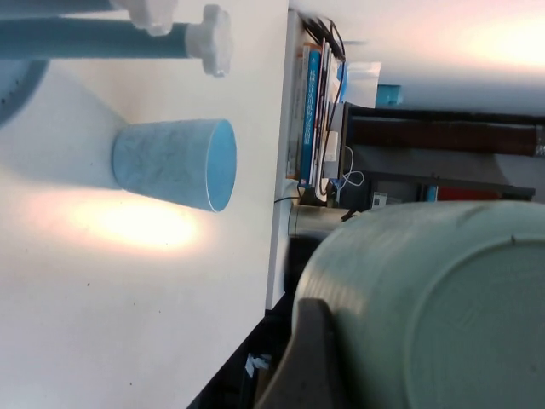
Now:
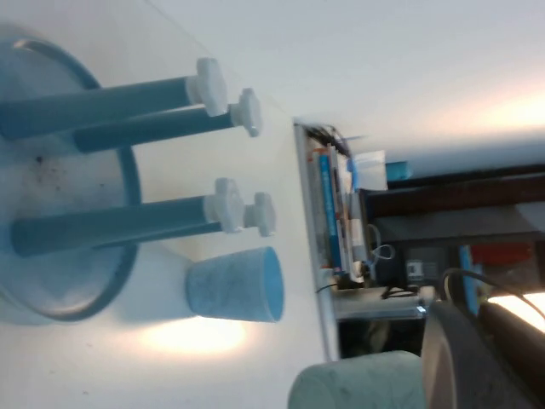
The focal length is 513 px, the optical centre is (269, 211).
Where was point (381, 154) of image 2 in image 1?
[377, 67]
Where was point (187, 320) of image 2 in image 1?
[108, 191]
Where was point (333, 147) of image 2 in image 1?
[327, 44]
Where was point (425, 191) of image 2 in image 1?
[409, 124]
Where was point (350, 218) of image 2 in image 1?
[328, 130]
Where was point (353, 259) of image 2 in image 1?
[322, 174]
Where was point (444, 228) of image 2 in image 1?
[418, 166]
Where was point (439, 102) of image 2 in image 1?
[456, 14]
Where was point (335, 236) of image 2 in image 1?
[308, 145]
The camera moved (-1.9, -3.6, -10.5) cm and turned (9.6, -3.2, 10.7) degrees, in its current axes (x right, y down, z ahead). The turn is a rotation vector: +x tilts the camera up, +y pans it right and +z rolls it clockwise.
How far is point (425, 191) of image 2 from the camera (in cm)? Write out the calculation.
Match in image 1: (409, 124)
Lens distortion: small
Corrected for the turn = (409, 124) rotated by (-9.6, 3.2, -10.7) degrees = (427, 183)
Disparity in y = 183 - 191 = -8 px, too small to triangulate
Depth by eye ~ 276.2 cm
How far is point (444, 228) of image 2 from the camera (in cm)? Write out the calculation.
Match in image 1: (418, 166)
Lens distortion: small
Corrected for the turn = (418, 166) rotated by (-9.6, 3.2, -10.7) degrees = (446, 222)
Disparity in y = 222 - 228 = -6 px, too small to triangulate
Depth by eye ~ 279.0 cm
